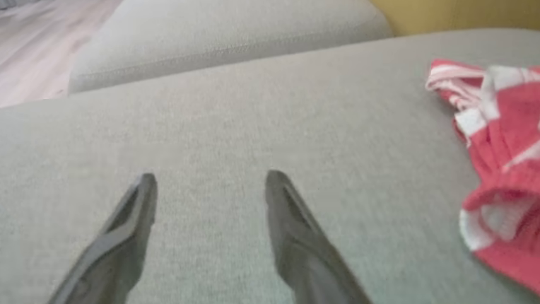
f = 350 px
which farther pixel (x=413, y=83) or pixel (x=227, y=169): pixel (x=413, y=83)
which farther pixel (x=439, y=281) or pixel (x=225, y=220): pixel (x=225, y=220)
which farther pixel (x=439, y=303) or pixel (x=389, y=63): pixel (x=389, y=63)
depth to pixel (x=473, y=167) (centimetres): 21.7
Distance (pixel (x=473, y=167), pixel (x=225, y=220)) (centimetres): 14.2
